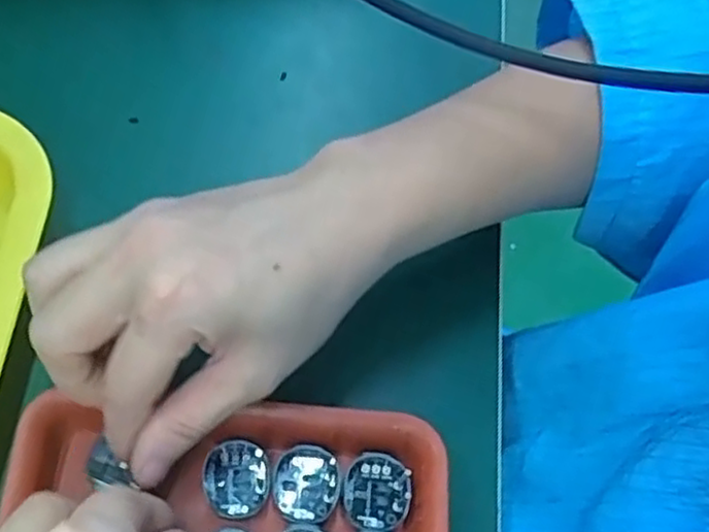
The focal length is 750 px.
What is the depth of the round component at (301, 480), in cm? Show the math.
Endpoints: (304, 444), (305, 523)
True size ≈ 2.9 cm
Size in the image = √((305 - 304)² + (523 - 444)²) = 79 px
Depth = focal length · true size / size in the image = 750 · 2.9 / 79 = 27.5 cm
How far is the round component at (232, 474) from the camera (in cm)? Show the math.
Endpoints: (236, 439), (236, 520)
True size ≈ 3.0 cm
Size in the image = 520 - 439 = 81 px
Depth = focal length · true size / size in the image = 750 · 3.0 / 81 = 27.8 cm
